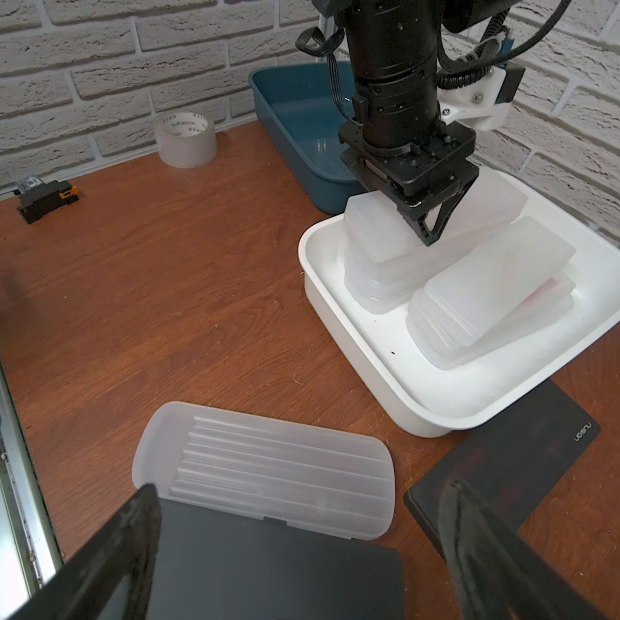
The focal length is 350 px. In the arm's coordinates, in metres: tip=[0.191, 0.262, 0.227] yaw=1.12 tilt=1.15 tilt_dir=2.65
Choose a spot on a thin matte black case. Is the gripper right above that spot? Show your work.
Thin matte black case: at (276, 568)
Spot straight below the gripper: (278, 566)
Error right in the image: about -0.002 m
Error up in the image: about -0.001 m
Image right, in the arm's axes = (cos(yaw), sin(yaw)) = (cos(1.12), sin(1.12)) = (0.436, 0.900)
Image up, in the arm's axes = (-sin(yaw), cos(yaw)) = (-0.900, 0.436)
Move = error right * image right + error up * image up = -0.002 * (0.436, 0.900) + (-0.001) * (-0.900, 0.436) = (0.000, -0.002) m
Target = tip + move = (0.191, 0.262) + (0.000, -0.002) = (0.191, 0.260) m
Distance to move = sqrt(0.000^2 + (-0.002)^2) = 0.002 m
Lined up (within 0.02 m)? 0.002 < 0.02, so yes
